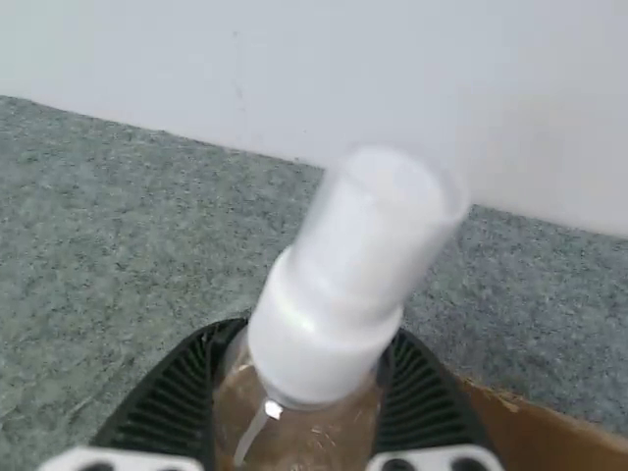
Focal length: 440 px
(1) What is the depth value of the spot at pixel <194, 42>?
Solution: 13.6 inches
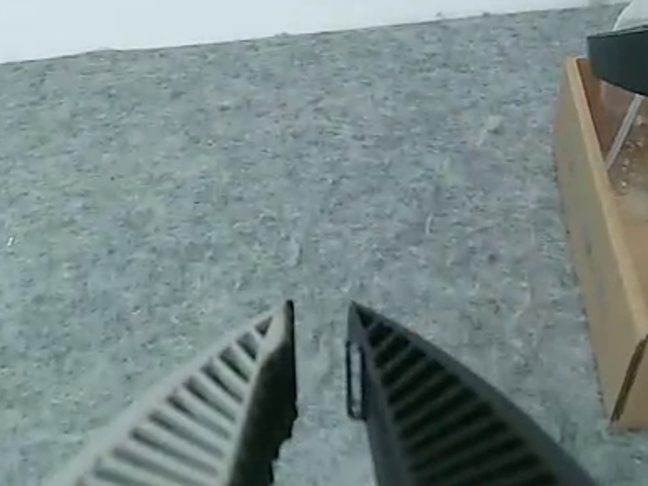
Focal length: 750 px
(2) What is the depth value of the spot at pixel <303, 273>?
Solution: 12.7 inches
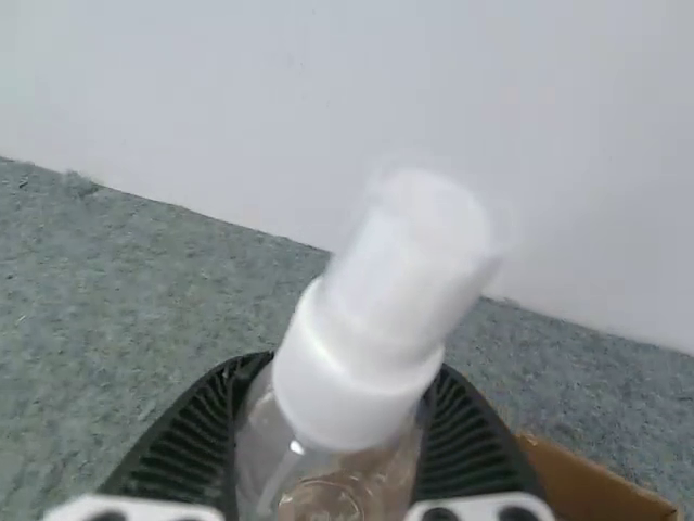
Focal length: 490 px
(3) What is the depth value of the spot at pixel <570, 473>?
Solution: 11.6 inches
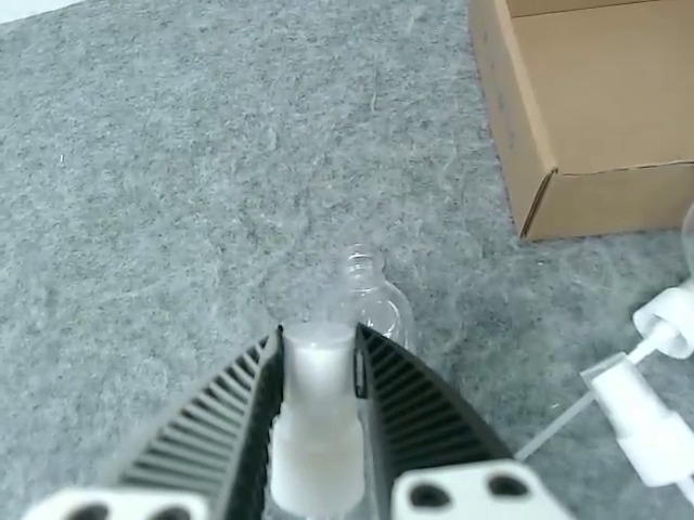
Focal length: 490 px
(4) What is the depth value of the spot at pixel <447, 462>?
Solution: 3.3 inches
